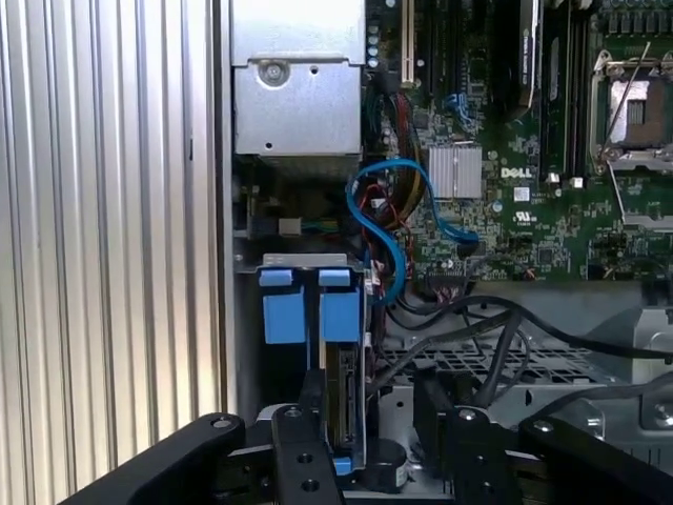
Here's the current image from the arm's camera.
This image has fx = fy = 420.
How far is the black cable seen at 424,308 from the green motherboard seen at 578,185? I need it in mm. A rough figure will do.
~161 mm
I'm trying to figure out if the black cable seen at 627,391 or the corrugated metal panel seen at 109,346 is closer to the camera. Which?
The nearer one is the black cable.
